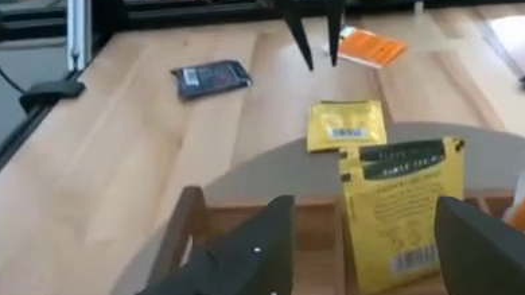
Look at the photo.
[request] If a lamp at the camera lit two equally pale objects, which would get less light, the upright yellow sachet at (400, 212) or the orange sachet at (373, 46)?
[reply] the orange sachet
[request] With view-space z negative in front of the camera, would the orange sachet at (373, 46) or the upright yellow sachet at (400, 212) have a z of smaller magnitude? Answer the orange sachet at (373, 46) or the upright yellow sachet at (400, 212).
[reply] the upright yellow sachet
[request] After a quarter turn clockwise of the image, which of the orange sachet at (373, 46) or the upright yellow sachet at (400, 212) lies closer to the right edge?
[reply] the orange sachet
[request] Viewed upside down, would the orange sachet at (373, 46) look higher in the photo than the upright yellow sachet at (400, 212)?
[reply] no
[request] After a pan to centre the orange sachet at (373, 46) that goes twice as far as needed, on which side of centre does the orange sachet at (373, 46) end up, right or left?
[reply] left
